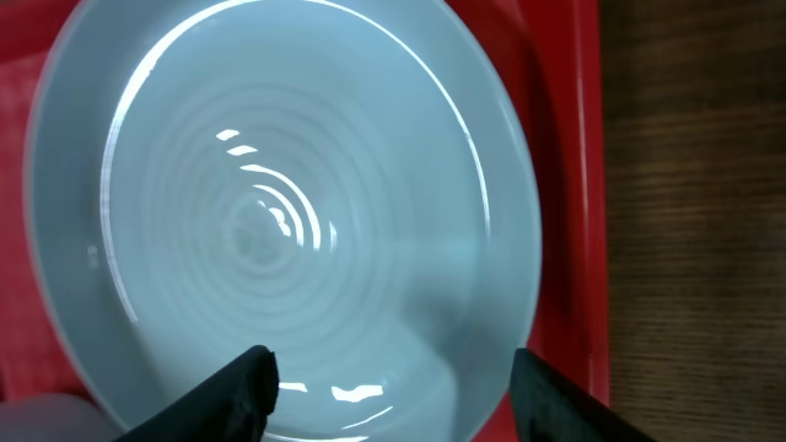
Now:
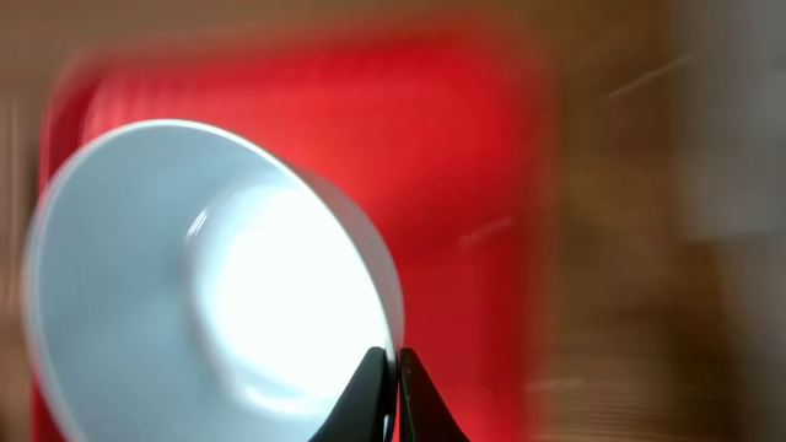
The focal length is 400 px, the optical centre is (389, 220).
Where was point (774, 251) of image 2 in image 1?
out of view
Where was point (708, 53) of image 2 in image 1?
out of view
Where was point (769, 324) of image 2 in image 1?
out of view
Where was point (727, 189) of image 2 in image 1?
out of view
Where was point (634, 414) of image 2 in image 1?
out of view
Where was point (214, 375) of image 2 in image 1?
out of view
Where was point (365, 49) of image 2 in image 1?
out of view
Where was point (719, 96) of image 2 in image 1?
out of view
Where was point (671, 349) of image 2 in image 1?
out of view
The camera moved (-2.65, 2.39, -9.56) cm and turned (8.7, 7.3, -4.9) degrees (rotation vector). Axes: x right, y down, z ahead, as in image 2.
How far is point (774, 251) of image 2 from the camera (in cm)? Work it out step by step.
Match in image 1: out of view, so can't triangulate
Depth by eye ≈ 19.2 cm
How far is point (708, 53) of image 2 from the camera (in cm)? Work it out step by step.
Match in image 1: out of view, so can't triangulate
Depth by eye ≈ 20.1 cm
